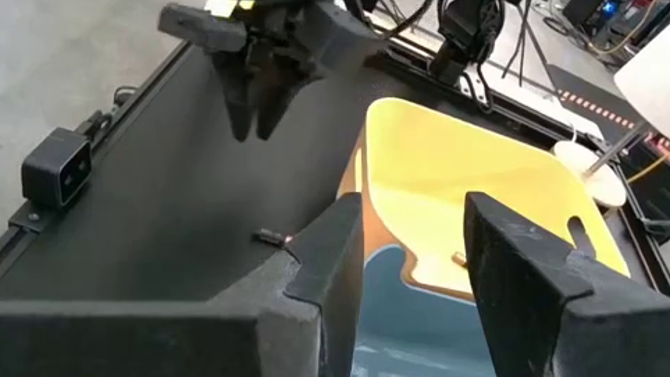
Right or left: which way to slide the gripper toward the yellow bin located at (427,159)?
Right
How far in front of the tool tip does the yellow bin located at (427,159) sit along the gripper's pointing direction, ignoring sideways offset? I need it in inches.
About 15.0 inches
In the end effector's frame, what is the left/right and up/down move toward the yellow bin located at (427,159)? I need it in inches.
Right: 2.3 inches, down: 5.9 inches
